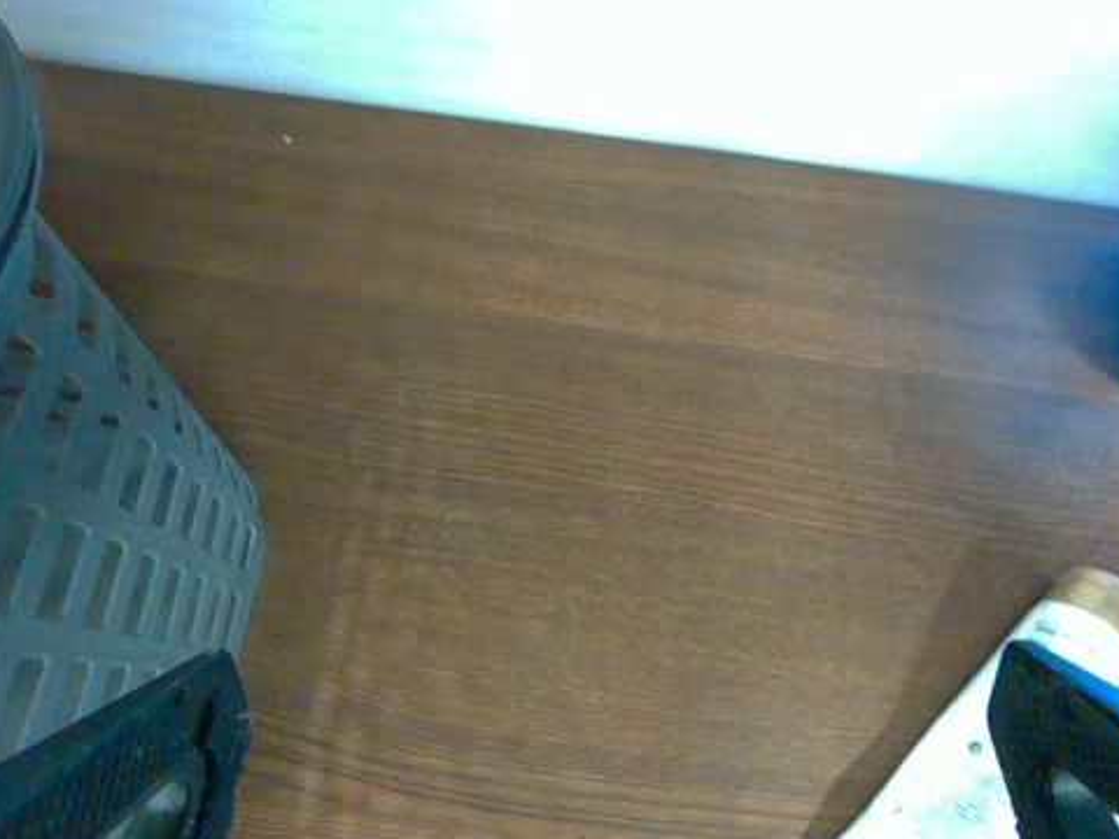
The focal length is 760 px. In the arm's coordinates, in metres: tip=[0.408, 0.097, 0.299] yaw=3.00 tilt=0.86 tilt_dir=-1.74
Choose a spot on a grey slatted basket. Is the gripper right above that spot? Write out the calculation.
Grey slatted basket: pixel (71, 527)
Going straight down, the gripper lands at: (599, 730)
Gap right in the image ≈ -0.159 m
Gap up in the image ≈ 0.050 m
Image right, in the arm's axes = (cos(yaw), sin(yaw)) = (cos(3.00), sin(3.00)) = (-0.990, 0.141)
Image up, in the arm's axes = (-sin(yaw), cos(yaw)) = (-0.141, -0.990)
Move = gap right × image right + gap up × image up = -0.159 × (-0.990, 0.141) + 0.050 × (-0.141, -0.990) = (0.150, -0.072) m
Target = tip + move = (0.408, 0.097) + (0.150, -0.072) = (0.558, 0.025) m
Length of the move = √(0.150² + (-0.072)²) = 0.166 m
Lined up (within 0.02 m)? 0.166 ≥ 0.02, so no
